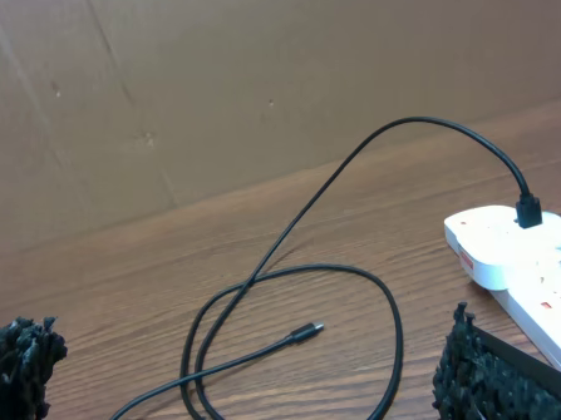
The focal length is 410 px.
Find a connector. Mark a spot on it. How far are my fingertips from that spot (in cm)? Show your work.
Where the fingertips would meet: at (248, 341), depth ≈ 9.5 cm
Connector: at (527, 206), depth ≈ 27.6 cm
Ahead = object depth - fingertip depth = 27.6 - 9.5 = 18.1 cm
Right of the fingertips ≈ 19.0 cm
Down from the fingertips ≈ -2.5 cm
Straight-line distance = sqrt(ahead^2 + right^2 + down^2) = sqrt(18.1^2 + 19.0^2 + (-2.5)^2) = 26.4 cm
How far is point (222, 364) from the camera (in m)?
0.330
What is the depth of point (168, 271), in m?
0.493
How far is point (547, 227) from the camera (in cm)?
27.7
